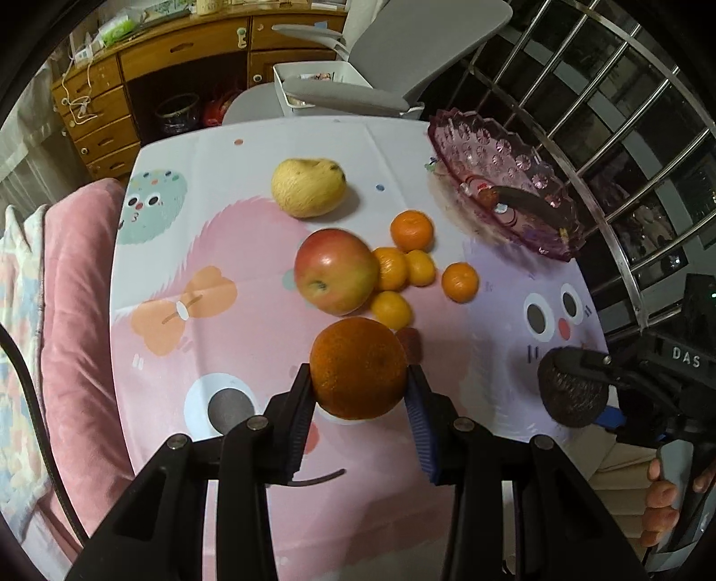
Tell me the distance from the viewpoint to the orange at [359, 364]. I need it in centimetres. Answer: 10.2 cm
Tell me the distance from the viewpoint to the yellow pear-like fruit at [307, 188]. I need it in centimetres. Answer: 23.0 cm
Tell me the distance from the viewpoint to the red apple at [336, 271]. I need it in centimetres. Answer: 20.3 cm
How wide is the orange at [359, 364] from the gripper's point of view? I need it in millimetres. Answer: 38 mm
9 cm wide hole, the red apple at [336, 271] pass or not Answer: yes
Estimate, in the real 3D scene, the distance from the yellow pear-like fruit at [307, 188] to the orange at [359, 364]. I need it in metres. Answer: 0.185 m
